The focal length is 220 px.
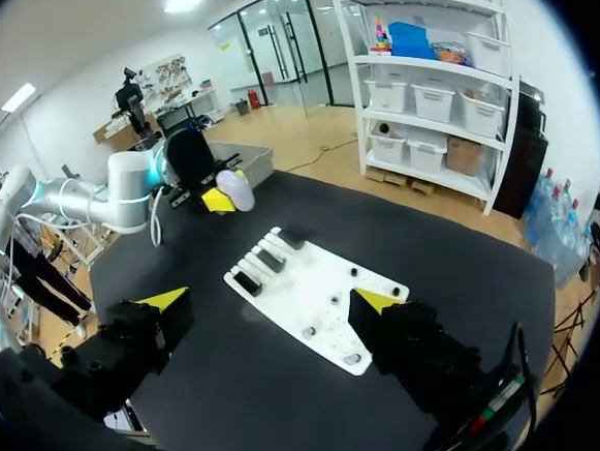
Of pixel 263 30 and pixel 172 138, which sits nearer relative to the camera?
pixel 172 138

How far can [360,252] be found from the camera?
39.3cm

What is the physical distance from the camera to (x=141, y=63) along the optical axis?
7.395 feet

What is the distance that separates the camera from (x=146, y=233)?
540mm

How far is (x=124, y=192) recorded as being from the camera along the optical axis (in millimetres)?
323

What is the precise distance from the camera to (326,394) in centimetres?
23.2

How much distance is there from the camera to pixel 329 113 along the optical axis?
3044mm

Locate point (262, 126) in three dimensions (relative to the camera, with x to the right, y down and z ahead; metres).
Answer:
(-0.556, -1.533, 3.117)

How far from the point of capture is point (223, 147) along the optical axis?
0.73 metres

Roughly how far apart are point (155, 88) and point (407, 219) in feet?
14.30

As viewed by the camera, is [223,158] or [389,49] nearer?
[223,158]

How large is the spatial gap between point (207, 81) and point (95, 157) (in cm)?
267.3

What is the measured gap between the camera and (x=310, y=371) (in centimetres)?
26.1

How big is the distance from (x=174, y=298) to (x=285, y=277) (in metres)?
0.30

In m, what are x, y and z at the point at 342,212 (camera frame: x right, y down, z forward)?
(0.093, -0.028, 0.476)

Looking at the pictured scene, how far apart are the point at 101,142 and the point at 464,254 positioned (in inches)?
158.70

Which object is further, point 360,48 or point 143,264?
point 360,48

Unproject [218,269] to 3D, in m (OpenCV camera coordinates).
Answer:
(-0.165, 0.091, 0.418)

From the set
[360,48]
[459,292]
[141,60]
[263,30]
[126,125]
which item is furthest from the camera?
[263,30]

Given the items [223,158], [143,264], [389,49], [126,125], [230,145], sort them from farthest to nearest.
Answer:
[126,125] > [389,49] > [223,158] > [230,145] > [143,264]

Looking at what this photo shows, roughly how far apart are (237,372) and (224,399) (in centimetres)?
5.2

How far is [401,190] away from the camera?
158.4 cm

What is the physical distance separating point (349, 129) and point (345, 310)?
2.60 m
